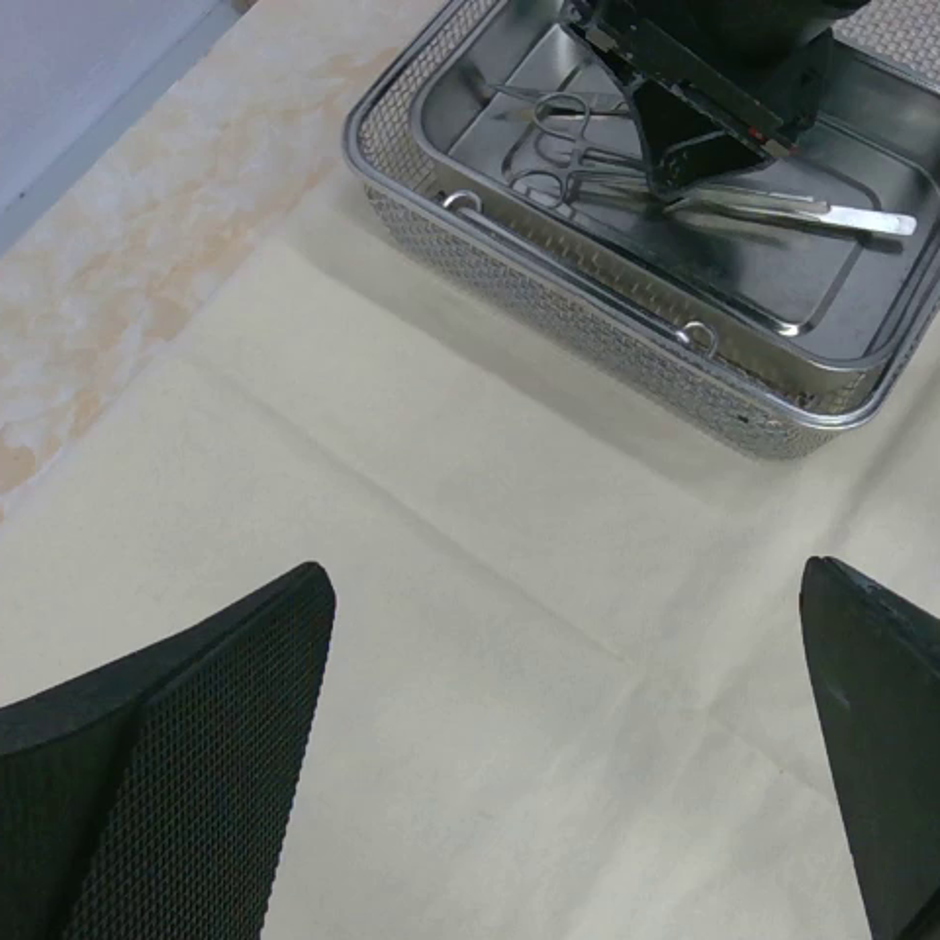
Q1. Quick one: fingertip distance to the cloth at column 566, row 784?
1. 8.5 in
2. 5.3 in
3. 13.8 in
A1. 1

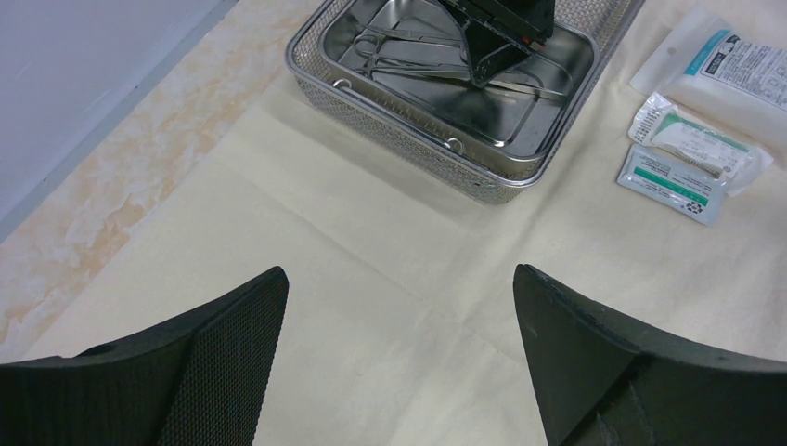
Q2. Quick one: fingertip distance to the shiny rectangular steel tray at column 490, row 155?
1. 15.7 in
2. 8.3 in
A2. 2

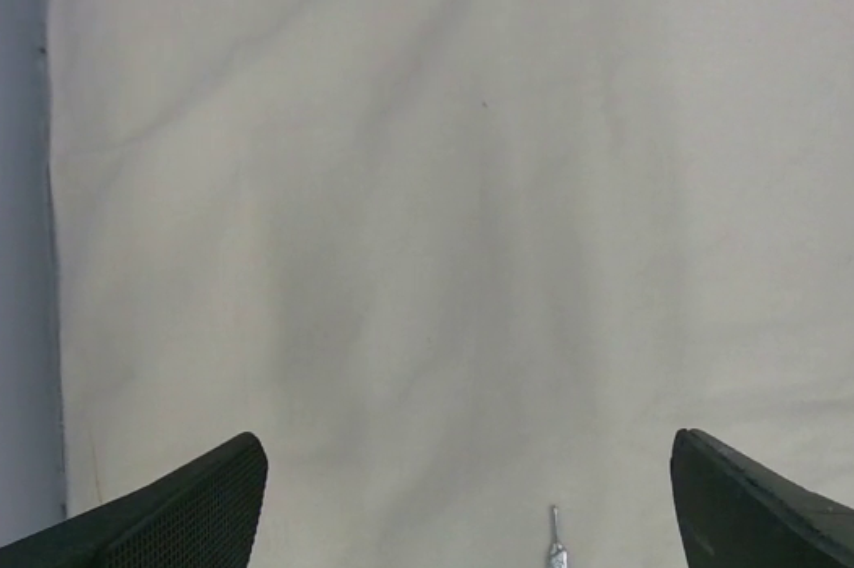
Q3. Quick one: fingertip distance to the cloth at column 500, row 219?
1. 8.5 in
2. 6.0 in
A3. 1

